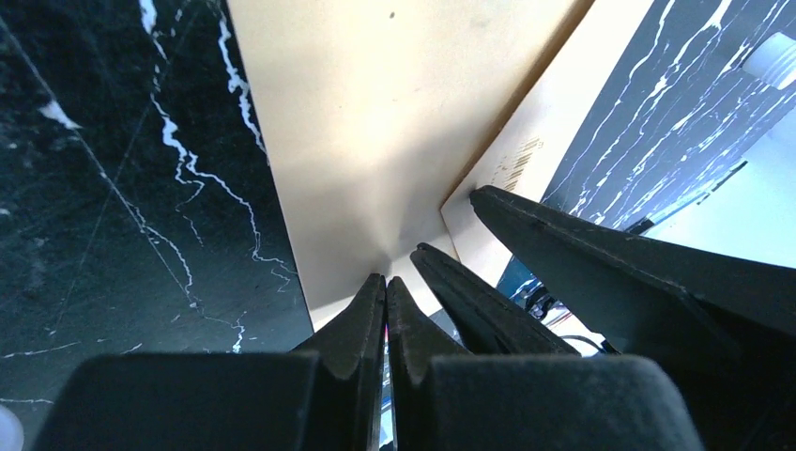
Operator: is the gripper right of the small white cap located at (770, 65)
(Y/N)
Robot: N.
Operator: How far to go forward till I'm level with the small white cap located at (770, 65) (m)? A rough figure will do. Reply in plain English.
Robot: The small white cap located at (770, 65): 0.11 m.
